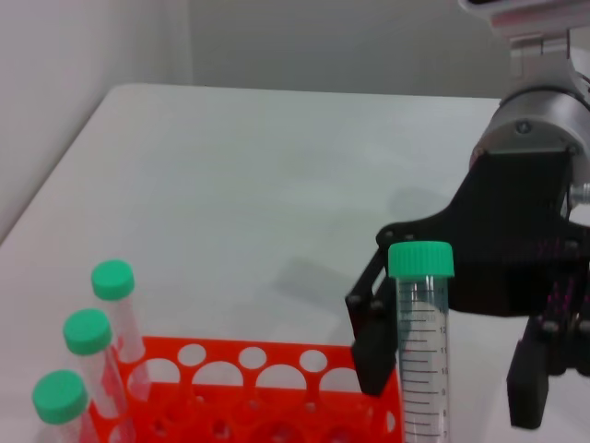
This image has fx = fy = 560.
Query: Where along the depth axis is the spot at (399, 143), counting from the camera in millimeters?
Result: 687 mm from the camera.
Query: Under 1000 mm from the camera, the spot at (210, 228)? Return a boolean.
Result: true
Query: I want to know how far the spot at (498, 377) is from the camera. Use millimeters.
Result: The spot at (498, 377) sits about 422 mm away.
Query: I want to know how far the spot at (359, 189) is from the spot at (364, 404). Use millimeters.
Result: Somewhere around 297 mm.
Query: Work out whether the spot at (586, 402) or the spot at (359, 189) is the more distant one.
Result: The spot at (359, 189) sits farther back.
